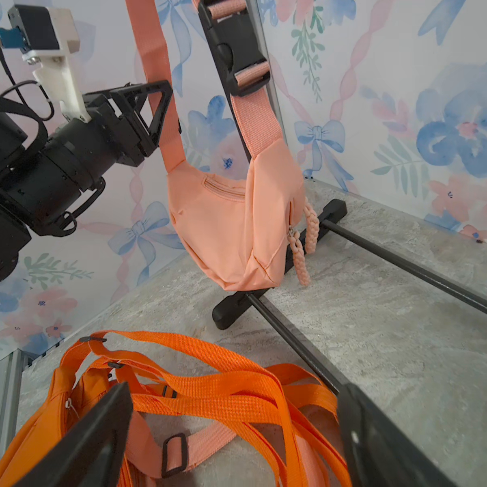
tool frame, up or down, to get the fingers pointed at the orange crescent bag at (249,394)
down
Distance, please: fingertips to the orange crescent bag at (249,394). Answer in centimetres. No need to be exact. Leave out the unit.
22
